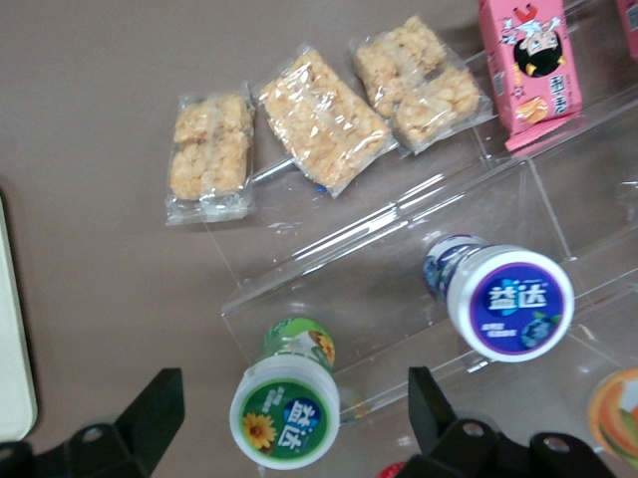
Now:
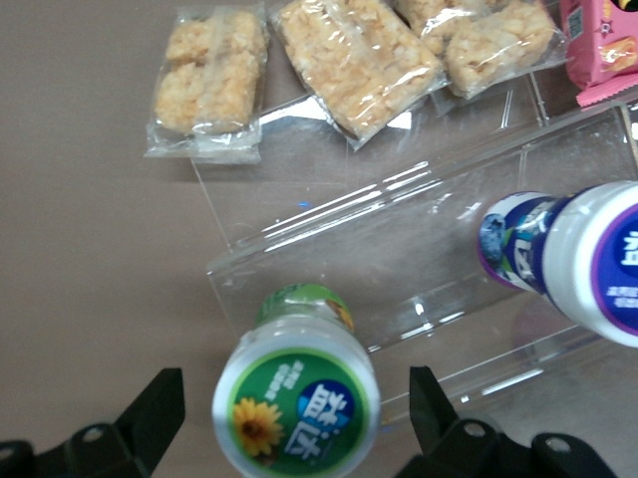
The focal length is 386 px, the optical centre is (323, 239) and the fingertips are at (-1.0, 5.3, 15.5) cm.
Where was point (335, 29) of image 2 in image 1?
[305, 103]
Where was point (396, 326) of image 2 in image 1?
[367, 343]
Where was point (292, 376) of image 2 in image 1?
[278, 397]
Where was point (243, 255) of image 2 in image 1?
[248, 298]
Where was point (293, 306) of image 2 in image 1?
[282, 342]
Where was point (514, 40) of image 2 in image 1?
[447, 106]
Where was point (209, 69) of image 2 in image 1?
[208, 149]
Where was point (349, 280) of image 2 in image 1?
[330, 310]
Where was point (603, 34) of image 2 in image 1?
[517, 96]
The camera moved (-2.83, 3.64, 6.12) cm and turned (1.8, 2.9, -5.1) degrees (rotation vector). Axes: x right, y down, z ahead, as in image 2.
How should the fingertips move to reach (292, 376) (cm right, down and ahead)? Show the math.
In image 1: (278, 397)
Lens distortion: small
Corrected for the turn = (278, 397) rotated by (-1.8, -2.9, 5.1) degrees = (243, 407)
Disparity in x = 243 - 292 = -49 px
Pixels from centre = 243 - 323 = -80 px
Depth = (focal length * move right - pixels from centre * move ahead) / disparity = (386 * (-2.83) - (-80) * 6.12) / (-49) = (-1092.38 - (-489.6)) / (-49) = -602.78 / (-49) = 12.3 cm
Right of the camera = (x - centre x) * depth / focal length = (292 - 323) * 12.3 / 386 = -1.0 cm
Down from the camera = (y - centre y) * depth / focal length = (376 - 239) * 12.3 / 386 = 4.4 cm
From the fingertips = (right, down, depth) - fingertips = (-1.0, 4.4, 12.3) - (-1.0, 5.3, 15.5) = (0.0, -0.9, -3.2) cm
Would closing now pinch that exact spot? maybe
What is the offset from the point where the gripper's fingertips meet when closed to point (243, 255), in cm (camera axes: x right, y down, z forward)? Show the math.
In image 1: (248, 298)
Lens distortion: small
Corrected for the turn = (248, 298) rotated by (-1.8, -2.9, 5.1) degrees = (221, 303)
Disparity in y = 303 - 255 = 48 px
Pixels from centre = 303 - 239 = 64 px
Depth = (focal length * move down - pixels from centre * move ahead) / disparity = (386 * 3.64 - 64 * 6.12) / 48 = (1405.04 - 391.68) / 48 = 1013.36 / 48 = 21.1 cm
Right of the camera = (x - centre x) * depth / focal length = (243 - 323) * 21.1 / 386 = -4.4 cm
Down from the camera = (y - centre y) * depth / focal length = (255 - 239) * 21.1 / 386 = 0.9 cm
From the fingertips = (right, down, depth) - fingertips = (-4.4, 0.9, 21.1) - (-1.0, 5.3, 15.5) = (-3.4, -4.4, 5.6) cm
Would closing now pinch that exact spot? no
